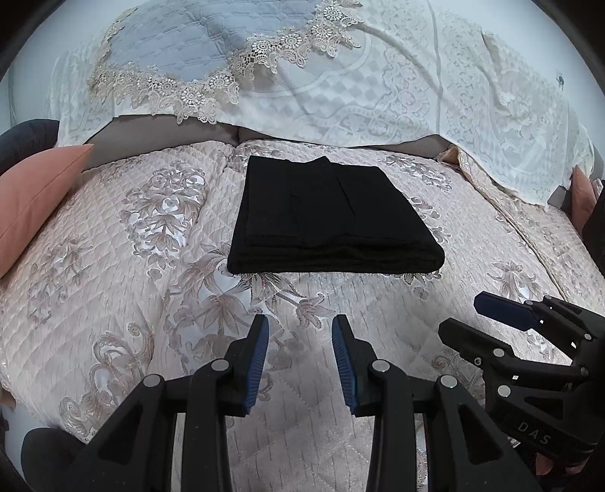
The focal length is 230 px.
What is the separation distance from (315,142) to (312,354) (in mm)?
442

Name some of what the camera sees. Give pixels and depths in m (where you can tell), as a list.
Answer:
- black pants [329, 220]: 0.220 m
- white lace cover [378, 83]

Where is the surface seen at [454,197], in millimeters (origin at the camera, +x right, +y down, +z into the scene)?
(287, -116, 349)

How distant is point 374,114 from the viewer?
417 millimetres

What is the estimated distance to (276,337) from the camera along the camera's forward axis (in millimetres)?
168

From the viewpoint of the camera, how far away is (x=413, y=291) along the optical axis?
202 mm

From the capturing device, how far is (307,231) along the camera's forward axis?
0.203 m

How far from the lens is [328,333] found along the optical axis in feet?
0.562

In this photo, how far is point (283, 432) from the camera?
119 mm

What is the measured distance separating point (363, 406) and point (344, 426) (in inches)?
3.28

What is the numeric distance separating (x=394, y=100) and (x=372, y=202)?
34.4 cm

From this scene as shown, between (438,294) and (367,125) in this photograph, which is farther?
(367,125)

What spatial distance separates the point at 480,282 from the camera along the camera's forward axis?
8.32 inches

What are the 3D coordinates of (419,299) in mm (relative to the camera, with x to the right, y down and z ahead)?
(112, 37, 195)

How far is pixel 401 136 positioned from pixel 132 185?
572 millimetres

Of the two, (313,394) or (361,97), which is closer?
(313,394)

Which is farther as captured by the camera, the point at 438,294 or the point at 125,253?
the point at 125,253

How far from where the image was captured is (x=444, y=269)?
0.222 metres
